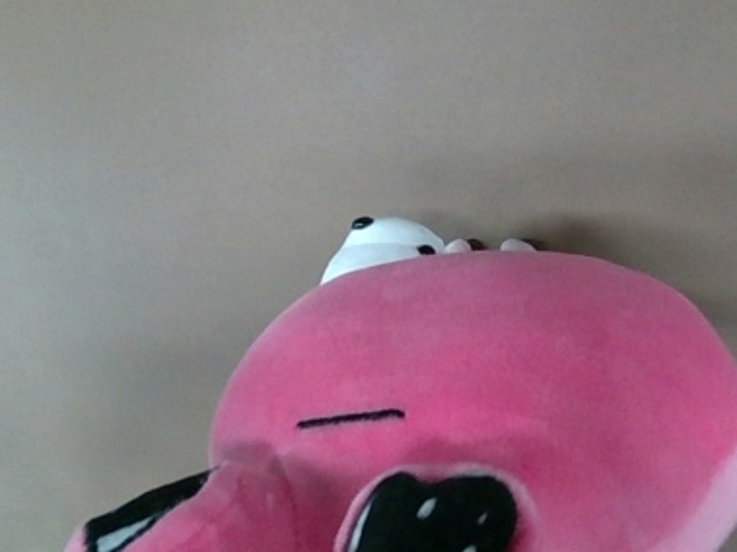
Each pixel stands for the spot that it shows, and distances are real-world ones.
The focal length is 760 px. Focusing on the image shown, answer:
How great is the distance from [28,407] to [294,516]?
0.965m

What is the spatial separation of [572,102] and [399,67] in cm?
14.2

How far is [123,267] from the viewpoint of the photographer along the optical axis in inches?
33.34

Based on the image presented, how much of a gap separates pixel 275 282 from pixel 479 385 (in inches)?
20.50

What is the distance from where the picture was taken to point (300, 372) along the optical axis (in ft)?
0.718

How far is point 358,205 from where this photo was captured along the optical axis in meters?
0.625

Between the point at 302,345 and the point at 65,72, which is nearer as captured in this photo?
the point at 302,345

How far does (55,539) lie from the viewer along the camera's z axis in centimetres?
110.7

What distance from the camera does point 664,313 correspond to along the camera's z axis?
220 millimetres

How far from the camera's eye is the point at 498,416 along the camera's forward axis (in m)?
0.195

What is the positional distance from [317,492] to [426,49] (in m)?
0.419

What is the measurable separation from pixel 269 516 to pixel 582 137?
14.83 inches

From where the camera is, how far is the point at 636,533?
18.7 centimetres

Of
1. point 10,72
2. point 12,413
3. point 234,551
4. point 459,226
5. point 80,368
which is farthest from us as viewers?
point 12,413

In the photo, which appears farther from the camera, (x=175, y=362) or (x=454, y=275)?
(x=175, y=362)

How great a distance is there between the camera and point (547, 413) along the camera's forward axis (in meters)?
0.194

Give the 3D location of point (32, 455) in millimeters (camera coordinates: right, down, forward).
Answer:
(-465, 252, 1088)

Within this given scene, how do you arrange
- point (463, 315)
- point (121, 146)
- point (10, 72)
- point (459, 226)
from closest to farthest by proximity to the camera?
1. point (463, 315)
2. point (459, 226)
3. point (121, 146)
4. point (10, 72)

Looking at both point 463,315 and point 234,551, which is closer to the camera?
point 234,551

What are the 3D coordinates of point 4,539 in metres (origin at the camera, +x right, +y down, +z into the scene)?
(-0.563, 0.413, 1.213)

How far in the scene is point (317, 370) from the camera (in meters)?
0.216

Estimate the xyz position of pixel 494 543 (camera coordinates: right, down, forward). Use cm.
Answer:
(2.9, 6.2, 16.9)

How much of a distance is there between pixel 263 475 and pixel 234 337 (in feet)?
1.859
